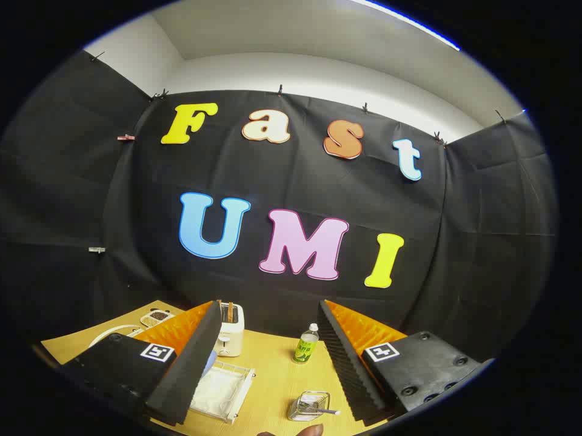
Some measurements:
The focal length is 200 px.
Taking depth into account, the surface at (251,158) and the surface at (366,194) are 538 millimeters apart.
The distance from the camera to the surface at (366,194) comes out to 851 millimeters.
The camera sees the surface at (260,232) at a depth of 801 millimeters.
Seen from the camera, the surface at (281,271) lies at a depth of 798 millimeters.
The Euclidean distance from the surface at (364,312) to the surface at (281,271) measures 479 millimeters.
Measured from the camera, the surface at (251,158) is 818 millimeters away.
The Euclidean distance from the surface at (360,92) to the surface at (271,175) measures 847 millimeters.
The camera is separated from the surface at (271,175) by 819 millimeters.
